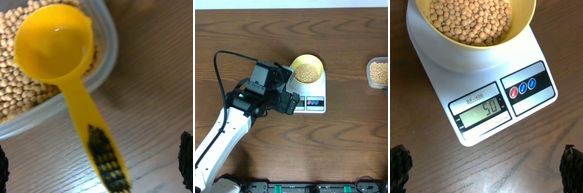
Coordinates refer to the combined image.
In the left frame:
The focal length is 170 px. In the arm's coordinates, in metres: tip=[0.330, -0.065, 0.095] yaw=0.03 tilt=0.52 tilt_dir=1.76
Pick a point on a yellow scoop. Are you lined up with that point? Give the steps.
Yellow scoop: pixel (53, 45)
Going straight down, the gripper lands at: (90, 148)
Error right in the image ≈ -0.036 m
Error up in the image ≈ 0.087 m
Image right, in the arm's axes = (cos(yaw), sin(yaw)) = (cos(0.03), sin(0.03)) = (1.000, 0.030)
Image up, in the arm's axes = (-sin(yaw), cos(yaw)) = (-0.030, 1.000)
Move = error right × image right + error up × image up = -0.036 × (1.000, 0.030) + 0.087 × (-0.030, 1.000) = (-0.039, 0.086) m
Target = tip + move = (0.330, -0.065) + (-0.039, 0.086) = (0.291, 0.021) m
Distance to move = √((-0.039)² + 0.086²) = 0.094 m
Lined up (within 0.02 m)? 0.094 ≥ 0.02, so no
